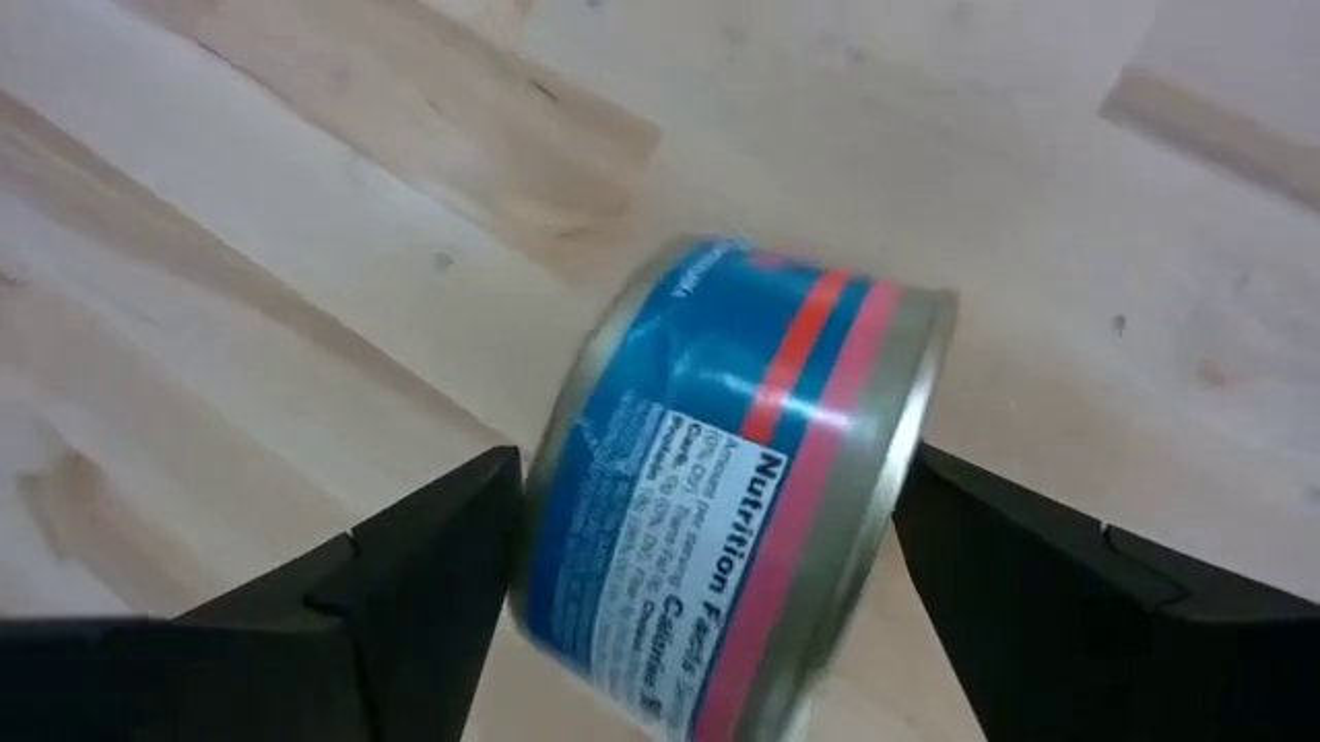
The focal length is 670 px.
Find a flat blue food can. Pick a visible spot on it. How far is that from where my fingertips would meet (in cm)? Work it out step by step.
Where the fingertips would meet: pixel (720, 480), depth ≈ 10.9 cm
Flat blue food can: pixel (720, 514), depth ≈ 7.7 cm
Ahead = object depth − fingertip depth = 7.7 − 10.9 = -3.2 cm
Right of the fingertips ≈ -0.3 cm
Down from the fingertips ≈ -0.2 cm
Straight-line distance = √(ahead² + right² + down²) = √((-3.2)² + (-0.3)² + (-0.2)²) = 3.2 cm
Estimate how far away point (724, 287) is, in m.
0.090
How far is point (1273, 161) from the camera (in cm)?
12.7
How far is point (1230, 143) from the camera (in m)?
0.129
